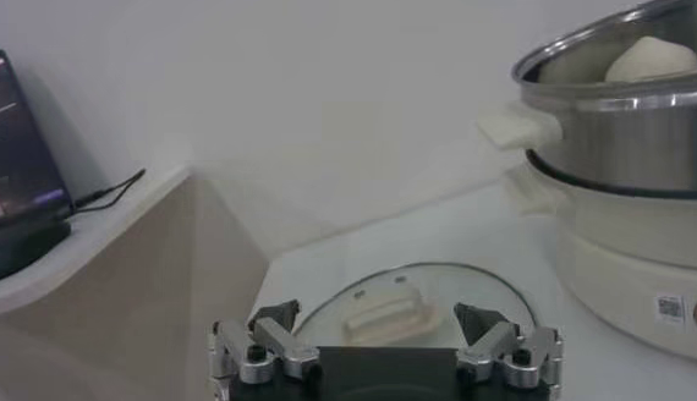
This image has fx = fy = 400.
How far from the camera would you say the spot at pixel (88,103) is?

26.1 inches

Estimate depth: the spot at pixel (116,130).

26.6 inches

Please estimate how far the spot at pixel (177,349) lies from the spot at pixel (45,99).

20.2 inches

depth from camera for the spot at pixel (388,284)

20.0 inches

Which is nearer in depth, the spot at pixel (45,99) or the spot at pixel (593,64)?

the spot at pixel (593,64)

